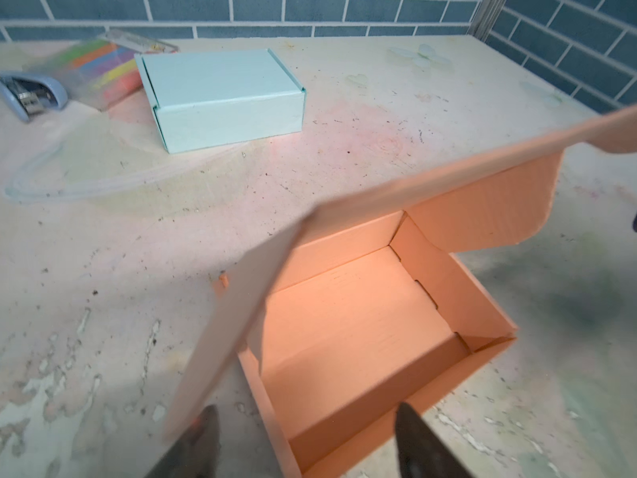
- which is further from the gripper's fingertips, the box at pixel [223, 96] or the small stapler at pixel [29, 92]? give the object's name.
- The small stapler.
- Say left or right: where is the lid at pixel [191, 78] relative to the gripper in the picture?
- Left.
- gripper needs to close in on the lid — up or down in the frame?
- Up.
